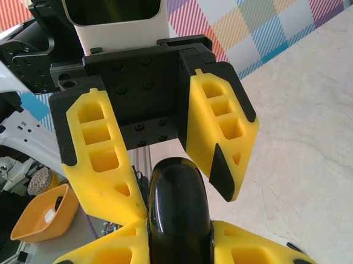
in-plane offset from the gripper's centerline to the glossy black case at 177,229: Left: 1 mm, up: 19 mm.
